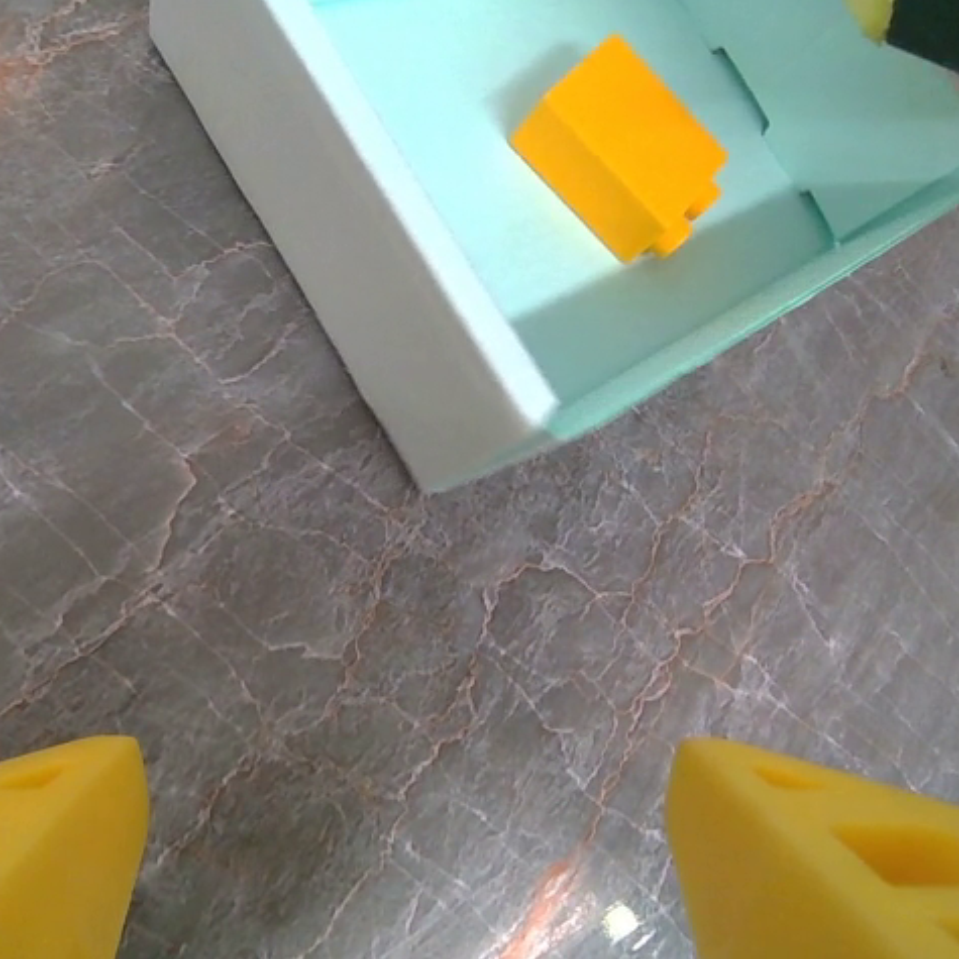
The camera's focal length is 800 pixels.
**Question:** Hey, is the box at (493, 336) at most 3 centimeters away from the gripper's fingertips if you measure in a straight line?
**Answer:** Nope

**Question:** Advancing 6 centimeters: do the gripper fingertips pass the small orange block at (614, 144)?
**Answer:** Nope

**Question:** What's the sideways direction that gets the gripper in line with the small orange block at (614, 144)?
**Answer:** Right

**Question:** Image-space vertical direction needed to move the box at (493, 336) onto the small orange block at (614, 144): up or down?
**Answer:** Up

